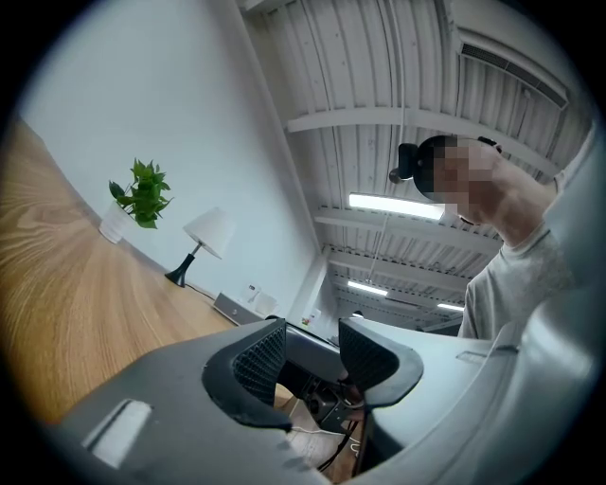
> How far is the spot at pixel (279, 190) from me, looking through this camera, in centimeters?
Around 197.1 centimeters
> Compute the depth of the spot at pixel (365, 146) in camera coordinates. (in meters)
Around 1.638 meters
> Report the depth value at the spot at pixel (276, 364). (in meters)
Around 0.089 meters
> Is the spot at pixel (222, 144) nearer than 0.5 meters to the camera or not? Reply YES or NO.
NO
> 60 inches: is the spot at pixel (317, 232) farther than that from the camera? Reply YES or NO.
YES
